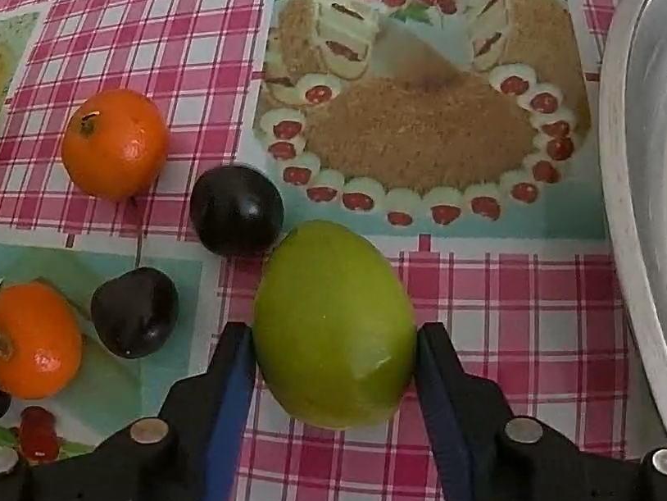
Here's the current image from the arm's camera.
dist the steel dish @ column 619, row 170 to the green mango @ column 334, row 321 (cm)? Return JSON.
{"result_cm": 7.6}
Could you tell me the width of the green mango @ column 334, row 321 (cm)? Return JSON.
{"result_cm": 3.7}
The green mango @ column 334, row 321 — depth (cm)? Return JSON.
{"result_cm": 10.4}
